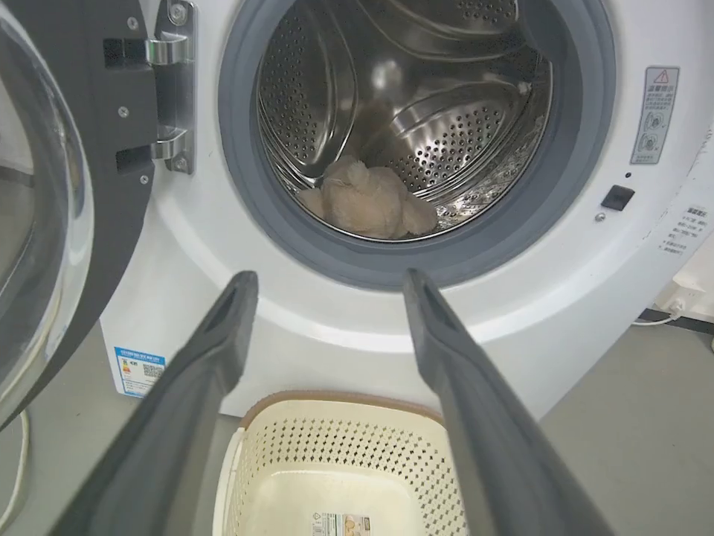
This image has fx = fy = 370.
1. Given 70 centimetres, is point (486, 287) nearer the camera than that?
Yep
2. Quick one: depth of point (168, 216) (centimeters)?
35.6
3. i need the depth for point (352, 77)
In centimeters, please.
62.7
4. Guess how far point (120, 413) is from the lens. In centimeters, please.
53.3
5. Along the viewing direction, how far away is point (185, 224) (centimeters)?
37.2
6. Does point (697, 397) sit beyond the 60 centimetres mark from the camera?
Yep
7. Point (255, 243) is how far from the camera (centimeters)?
38.9
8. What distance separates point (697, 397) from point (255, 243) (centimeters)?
112.2
